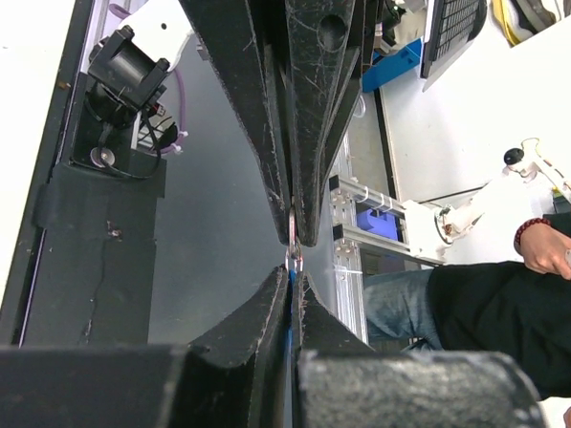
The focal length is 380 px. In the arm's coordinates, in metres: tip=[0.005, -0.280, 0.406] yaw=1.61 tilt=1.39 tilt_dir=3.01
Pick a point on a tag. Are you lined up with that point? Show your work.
Tag: at (292, 283)
Where the gripper would land if it went straight down: (60, 355)
Offset right in the image ≈ -0.012 m (measured in the arm's xy plane; from this camera angle, the point appears right of the landing spot)
Offset up in the image ≈ -0.009 m (measured in the arm's xy plane; from this camera angle, the point appears above the landing spot)
Image right, in the arm's axes = (cos(yaw), sin(yaw)) = (cos(1.61), sin(1.61)) = (-0.039, 0.999)
Image up, in the arm's axes = (-sin(yaw), cos(yaw)) = (-0.999, -0.039)
Move = offset right × image right + offset up × image up = -0.012 × (-0.039, 0.999) + (-0.009) × (-0.999, -0.039) = (0.009, -0.012) m
New position = tip + move = (0.005, -0.280) + (0.009, -0.012) = (0.014, -0.292) m
Length of the move = √(0.009² + (-0.012)²) = 0.015 m
Lined up (within 0.02 m)? 0.015 < 0.02, so yes
